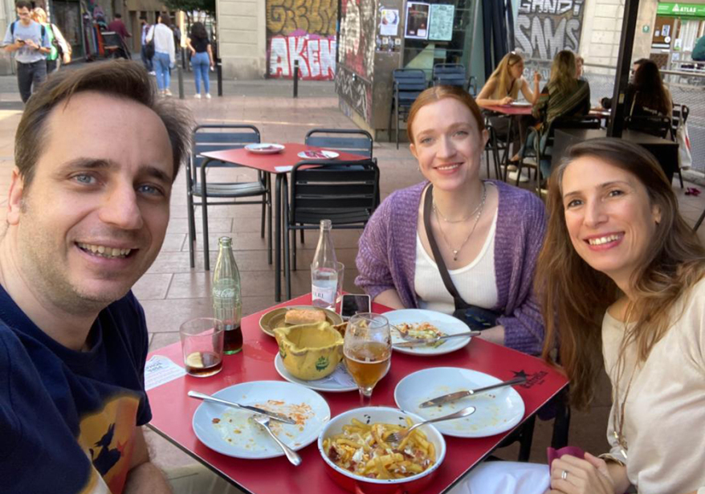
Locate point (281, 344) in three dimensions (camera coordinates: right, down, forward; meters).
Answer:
(-0.20, 0.27, 1.63)

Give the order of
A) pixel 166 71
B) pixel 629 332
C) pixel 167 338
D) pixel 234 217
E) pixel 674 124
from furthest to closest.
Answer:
pixel 166 71, pixel 674 124, pixel 234 217, pixel 167 338, pixel 629 332

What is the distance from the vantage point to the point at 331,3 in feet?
75.6

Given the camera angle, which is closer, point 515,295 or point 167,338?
point 515,295

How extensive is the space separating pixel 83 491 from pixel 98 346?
33cm

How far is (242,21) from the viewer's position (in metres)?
20.2

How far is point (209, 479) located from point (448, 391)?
759mm

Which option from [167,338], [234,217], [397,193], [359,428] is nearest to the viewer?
[359,428]

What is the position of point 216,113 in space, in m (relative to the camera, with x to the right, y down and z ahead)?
(-2.99, -2.93, 12.68)

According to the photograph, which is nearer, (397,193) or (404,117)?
(397,193)

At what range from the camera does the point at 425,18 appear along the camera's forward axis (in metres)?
10.3

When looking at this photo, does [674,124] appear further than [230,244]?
Yes

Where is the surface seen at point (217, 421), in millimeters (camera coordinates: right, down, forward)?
(-336, 432, 1433)

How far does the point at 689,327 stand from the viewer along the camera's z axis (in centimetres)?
142

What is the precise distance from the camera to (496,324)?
7.26 ft

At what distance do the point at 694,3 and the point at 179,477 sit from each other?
3079 centimetres

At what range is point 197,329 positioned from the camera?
68.9 inches

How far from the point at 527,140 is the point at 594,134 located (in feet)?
2.83

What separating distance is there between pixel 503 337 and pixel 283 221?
10.4 feet

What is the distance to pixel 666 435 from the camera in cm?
144

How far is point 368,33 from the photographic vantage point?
1091cm

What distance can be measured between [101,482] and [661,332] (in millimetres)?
1347

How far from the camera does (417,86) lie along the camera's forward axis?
1025cm
